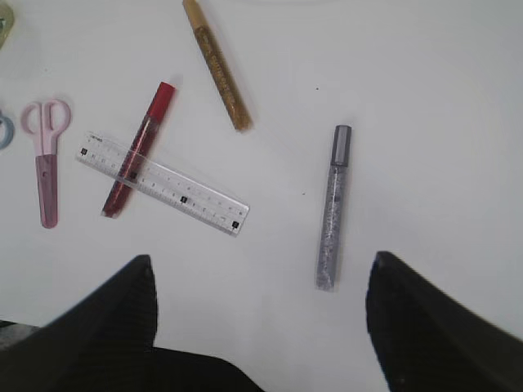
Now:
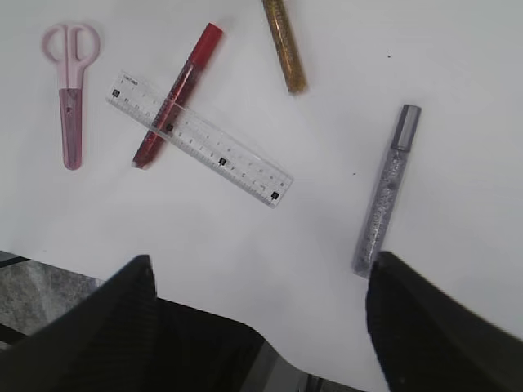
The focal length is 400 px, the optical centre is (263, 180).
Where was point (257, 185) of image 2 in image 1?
[217, 217]
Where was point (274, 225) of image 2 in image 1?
[237, 253]
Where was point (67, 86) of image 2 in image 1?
[42, 153]
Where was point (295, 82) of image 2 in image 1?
[239, 120]
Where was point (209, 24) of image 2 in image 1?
[162, 83]
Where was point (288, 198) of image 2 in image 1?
[248, 226]
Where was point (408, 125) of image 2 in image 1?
[340, 142]
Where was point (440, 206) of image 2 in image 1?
[385, 211]
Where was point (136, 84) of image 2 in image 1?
[101, 141]
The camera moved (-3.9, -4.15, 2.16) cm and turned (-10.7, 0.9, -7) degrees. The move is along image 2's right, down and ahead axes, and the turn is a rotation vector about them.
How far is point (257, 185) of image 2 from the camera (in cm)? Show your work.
Same point in image 1: (217, 217)
Lens distortion: small
Corrected for the turn = (217, 217) rotated by (10.7, -0.9, 7) degrees = (211, 136)
Shift in y = 136 - 185 = -49 px
Pixels from centre = 136 - 180 = -44 px
Depth = (focal length * move down - pixels from centre * move ahead) / shift = (400 * (-4.15) - (-44) * 2.16) / (-49) = (-1660 - (-95.04)) / (-49) = -1564.96 / (-49) = 31.9 cm
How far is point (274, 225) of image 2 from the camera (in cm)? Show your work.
Same point in image 1: (237, 253)
Lens distortion: small
Corrected for the turn = (237, 253) rotated by (10.7, -0.9, 7) degrees = (227, 174)
Shift in y = 174 - 225 = -51 px
Pixels from centre = 174 - 180 = -6 px
Depth = (focal length * move down - pixels from centre * move ahead) / shift = (400 * (-4.15) - (-6) * 2.16) / (-51) = (-1660 - (-12.96)) / (-51) = -1647.04 / (-51) = 32.3 cm
